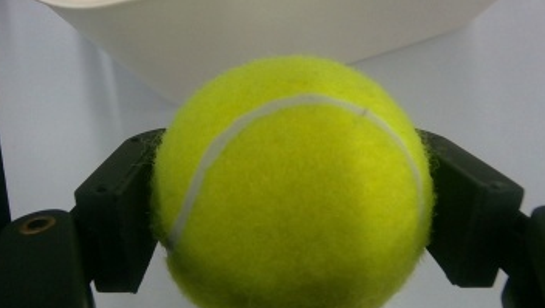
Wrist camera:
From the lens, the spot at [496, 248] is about 3in away.
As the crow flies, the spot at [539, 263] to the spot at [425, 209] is 1in.
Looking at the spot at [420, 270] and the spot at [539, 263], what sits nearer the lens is the spot at [539, 263].
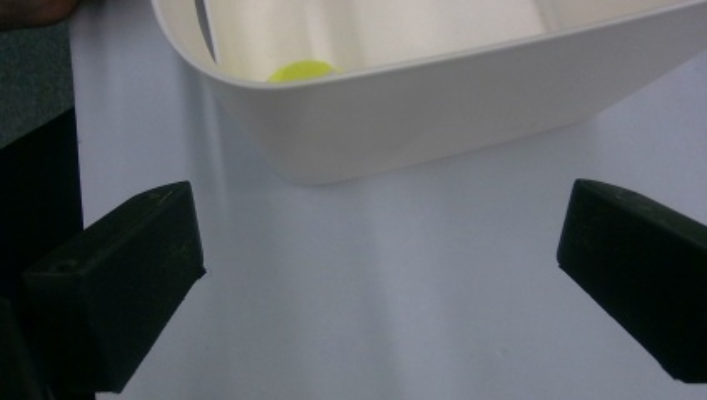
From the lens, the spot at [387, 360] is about 9in away.
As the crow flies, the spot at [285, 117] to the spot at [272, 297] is 6in.
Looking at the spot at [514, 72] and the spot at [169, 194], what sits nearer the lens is the spot at [169, 194].
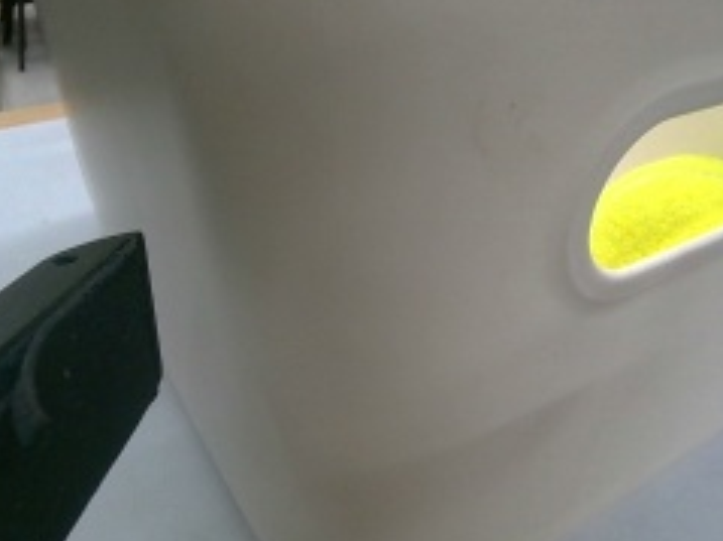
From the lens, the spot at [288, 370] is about 4in away.
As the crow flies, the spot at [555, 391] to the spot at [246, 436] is 2in.
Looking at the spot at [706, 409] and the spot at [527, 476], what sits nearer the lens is the spot at [527, 476].
